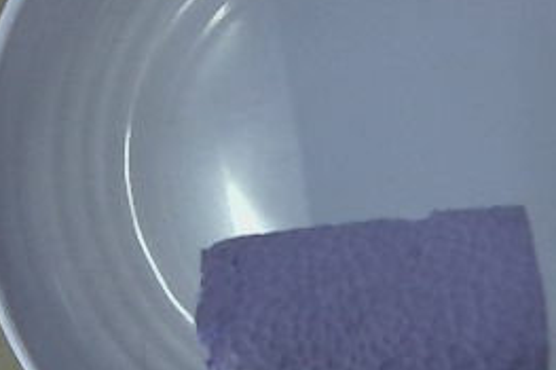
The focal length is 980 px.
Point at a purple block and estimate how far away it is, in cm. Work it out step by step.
Location: (356, 320)
Edge pixels: (206, 347), (541, 299)
Size in pixels = √((541 − 206)² + (347 − 299)²) = 338 px
Actual size ≈ 5.3 cm
Distance from the camera = focal length × actual size ÷ size in pixels = 980 × 5.3 ÷ 338 = 15.4 cm
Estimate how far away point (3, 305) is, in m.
0.230
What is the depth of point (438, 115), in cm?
23.6
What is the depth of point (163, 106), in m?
0.236
